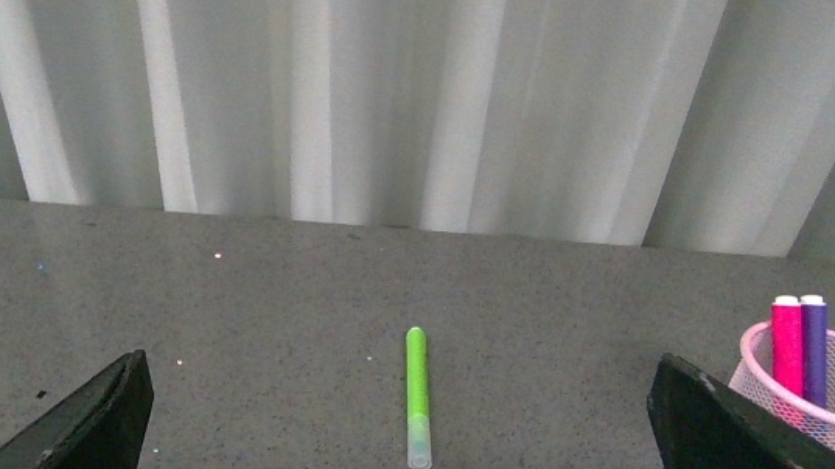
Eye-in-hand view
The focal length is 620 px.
Is the purple pen found on the right side of the jaws from the camera's view?
yes
How far is the purple pen in front of your fingers, counting only the gripper's forward direction in m?
0.238m
